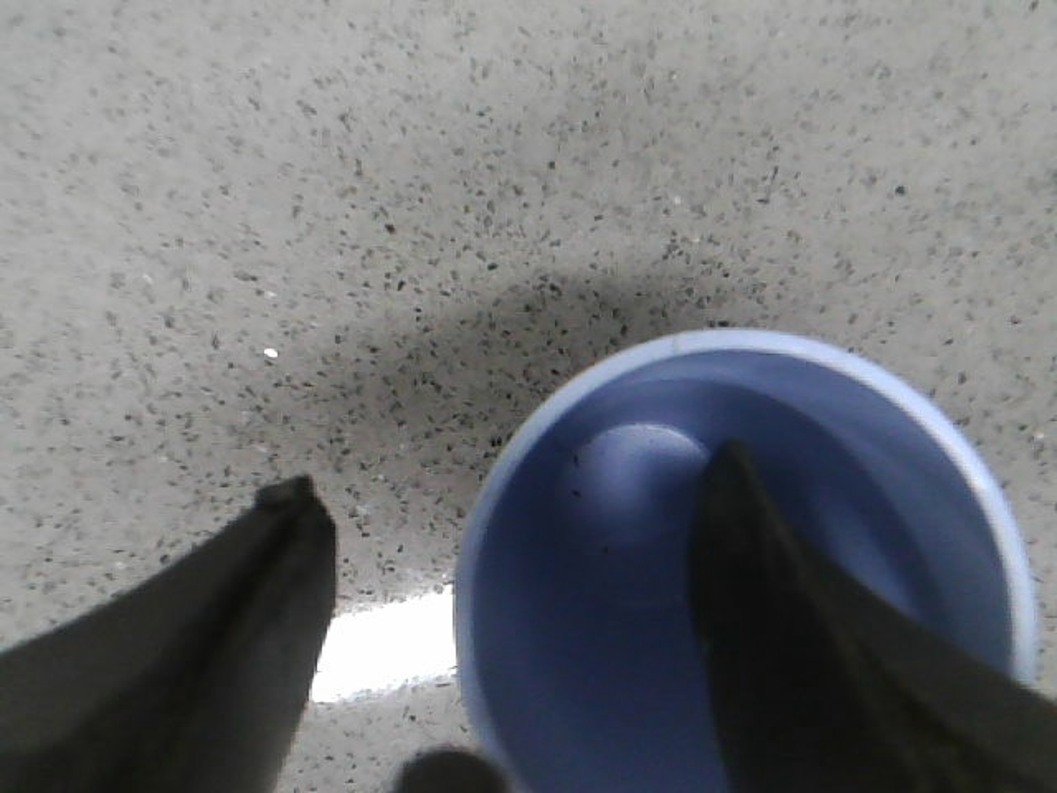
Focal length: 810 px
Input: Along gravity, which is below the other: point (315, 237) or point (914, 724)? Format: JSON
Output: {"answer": "point (315, 237)"}
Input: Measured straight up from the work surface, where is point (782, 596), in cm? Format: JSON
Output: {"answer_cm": 12.5}
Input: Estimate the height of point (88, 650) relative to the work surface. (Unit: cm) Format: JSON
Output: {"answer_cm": 14.7}
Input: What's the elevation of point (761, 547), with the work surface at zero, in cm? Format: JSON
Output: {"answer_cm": 12.0}
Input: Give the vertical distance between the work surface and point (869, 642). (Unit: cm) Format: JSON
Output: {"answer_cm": 13.9}
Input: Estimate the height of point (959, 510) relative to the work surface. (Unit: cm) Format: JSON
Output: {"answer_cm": 10.1}
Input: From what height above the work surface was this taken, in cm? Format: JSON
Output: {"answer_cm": 22.0}
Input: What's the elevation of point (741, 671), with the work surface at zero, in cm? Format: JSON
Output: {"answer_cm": 11.5}
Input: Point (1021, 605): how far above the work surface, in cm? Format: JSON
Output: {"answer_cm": 10.7}
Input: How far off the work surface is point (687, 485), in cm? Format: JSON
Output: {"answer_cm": 0.0}
